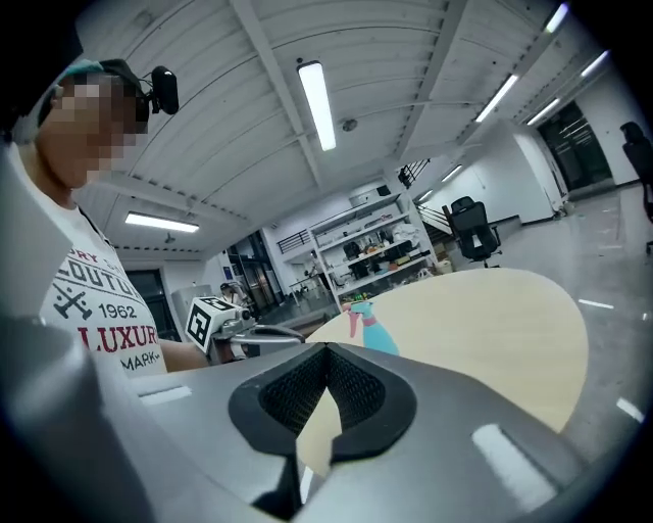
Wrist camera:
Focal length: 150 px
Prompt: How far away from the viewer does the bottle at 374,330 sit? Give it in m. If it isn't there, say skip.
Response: ~0.33 meters

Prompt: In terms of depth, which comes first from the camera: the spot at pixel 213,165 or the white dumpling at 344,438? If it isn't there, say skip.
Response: skip

